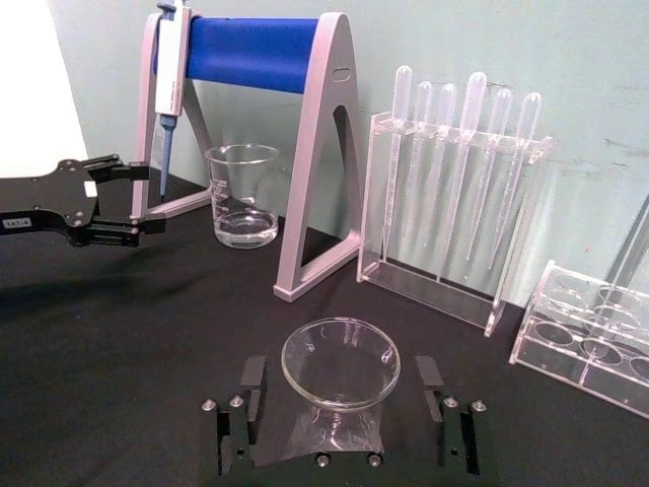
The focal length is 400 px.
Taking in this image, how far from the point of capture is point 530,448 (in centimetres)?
28.0

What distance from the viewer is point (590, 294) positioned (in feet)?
1.217

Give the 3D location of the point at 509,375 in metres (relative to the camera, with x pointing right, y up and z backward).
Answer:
(0.161, -0.113, -0.340)

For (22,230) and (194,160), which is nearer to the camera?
(22,230)

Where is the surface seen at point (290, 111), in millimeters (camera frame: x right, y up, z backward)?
(-42, 179, -538)

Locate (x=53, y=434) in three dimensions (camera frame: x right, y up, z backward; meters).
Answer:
(-0.188, -0.134, -0.277)

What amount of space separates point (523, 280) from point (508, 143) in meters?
0.163

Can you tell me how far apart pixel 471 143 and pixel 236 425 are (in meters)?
0.304

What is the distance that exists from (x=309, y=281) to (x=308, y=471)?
34.2 cm

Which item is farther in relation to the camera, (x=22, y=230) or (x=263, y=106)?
(x=263, y=106)

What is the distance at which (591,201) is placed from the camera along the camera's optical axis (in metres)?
0.356

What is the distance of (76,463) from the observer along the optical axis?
259mm

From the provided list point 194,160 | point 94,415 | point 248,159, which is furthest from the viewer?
point 194,160

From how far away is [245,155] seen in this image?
543mm

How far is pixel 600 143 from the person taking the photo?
0.336 meters

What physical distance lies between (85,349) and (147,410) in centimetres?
10.0

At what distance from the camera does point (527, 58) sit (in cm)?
34.7

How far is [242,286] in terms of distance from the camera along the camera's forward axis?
1.463 feet

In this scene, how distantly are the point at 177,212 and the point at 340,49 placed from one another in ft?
1.199

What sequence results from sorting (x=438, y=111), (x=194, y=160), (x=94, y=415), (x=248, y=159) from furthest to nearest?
(x=194, y=160) > (x=248, y=159) > (x=438, y=111) > (x=94, y=415)

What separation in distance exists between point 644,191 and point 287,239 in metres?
0.318

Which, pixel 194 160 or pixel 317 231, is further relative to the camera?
pixel 194 160

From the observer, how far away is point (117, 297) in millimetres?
418
